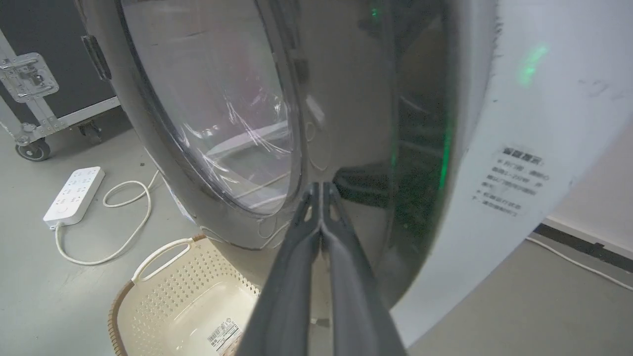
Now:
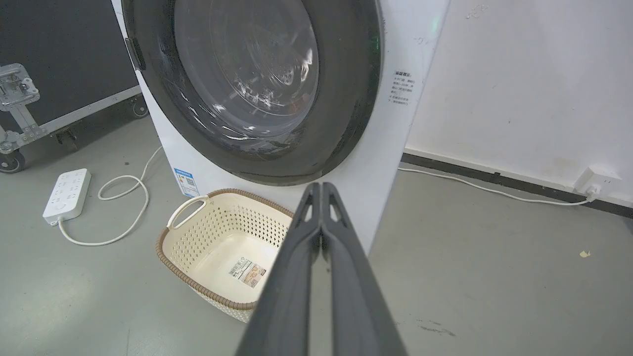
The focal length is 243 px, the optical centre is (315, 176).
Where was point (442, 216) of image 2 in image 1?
[508, 299]
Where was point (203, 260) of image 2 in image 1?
[182, 314]
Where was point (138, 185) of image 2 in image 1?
[144, 194]
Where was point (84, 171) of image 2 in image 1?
[97, 169]
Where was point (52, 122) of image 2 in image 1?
[72, 115]
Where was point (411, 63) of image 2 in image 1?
[553, 137]
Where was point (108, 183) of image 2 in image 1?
[115, 187]
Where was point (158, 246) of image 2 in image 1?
[112, 311]
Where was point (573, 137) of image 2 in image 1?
out of view
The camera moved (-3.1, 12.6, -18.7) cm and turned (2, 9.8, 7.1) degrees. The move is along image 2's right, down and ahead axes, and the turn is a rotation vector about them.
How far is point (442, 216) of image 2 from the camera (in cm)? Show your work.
Match in image 1: (508, 299)
Lens distortion: too large to triangulate
Estimated depth ≈ 80.3 cm
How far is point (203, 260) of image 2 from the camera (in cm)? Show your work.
Match in image 1: (182, 314)
Lens distortion: small
Without the rotation = (182, 314) rotated by (-2, -9.8, -7.1) degrees = (140, 363)
Parallax in y = 363 − 260 = 103 px
Pixels from centre = 363 − 176 = 187 px
Depth = (focal length × move down − pixels from centre × move ahead) ÷ parallax = (243 × 12.6 − 187 × (-18.7)) ÷ 103 = (3061.8 − (-3496.9)) ÷ 103 = 6558.7 ÷ 103 = 63.7 cm
